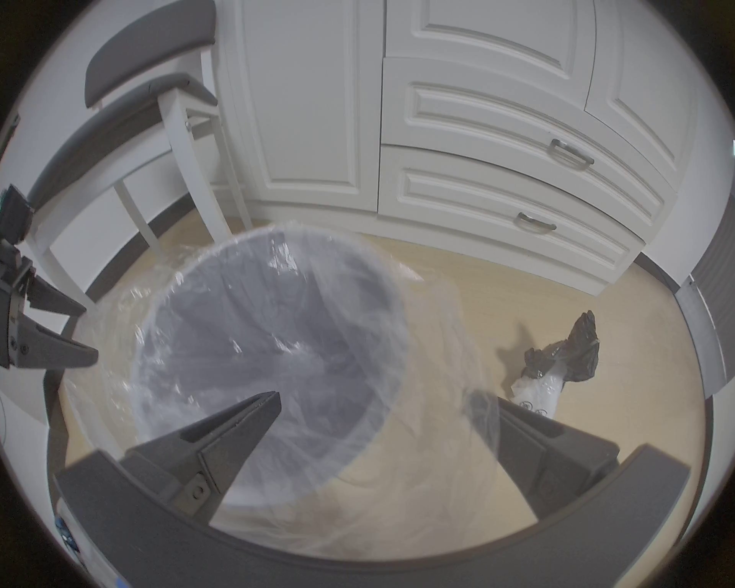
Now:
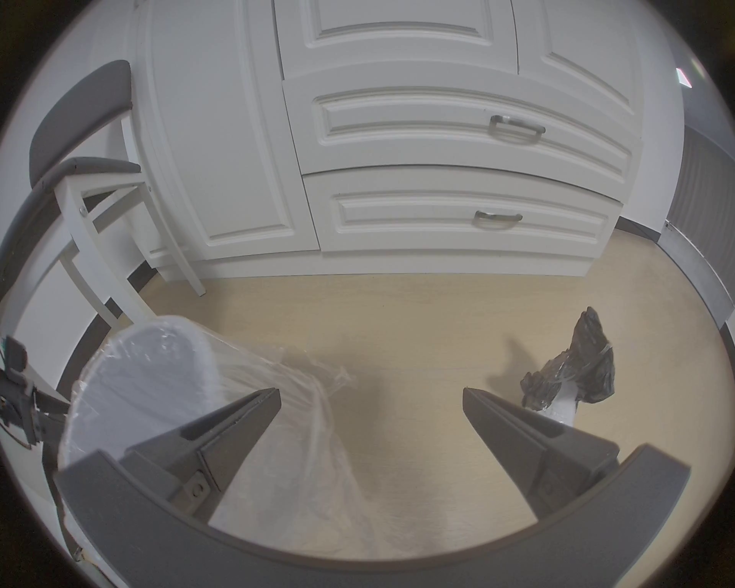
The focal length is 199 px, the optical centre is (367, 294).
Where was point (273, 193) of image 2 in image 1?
[348, 153]
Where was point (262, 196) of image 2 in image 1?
[337, 153]
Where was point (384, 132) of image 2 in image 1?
[462, 127]
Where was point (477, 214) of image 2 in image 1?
[519, 215]
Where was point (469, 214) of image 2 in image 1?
[513, 214]
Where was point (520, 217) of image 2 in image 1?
[554, 227]
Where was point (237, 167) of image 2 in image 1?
[320, 122]
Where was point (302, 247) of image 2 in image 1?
[361, 206]
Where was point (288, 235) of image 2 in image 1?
[351, 193]
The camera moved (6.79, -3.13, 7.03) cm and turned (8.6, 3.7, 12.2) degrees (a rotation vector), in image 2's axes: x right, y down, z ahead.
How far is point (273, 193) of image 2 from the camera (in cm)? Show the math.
Match in image 1: (348, 153)
Lens distortion: too large to triangulate
Depth ≈ 37.2 cm
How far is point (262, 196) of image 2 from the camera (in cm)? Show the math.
Match in image 1: (337, 153)
Lens distortion: too large to triangulate
Depth ≈ 37.5 cm
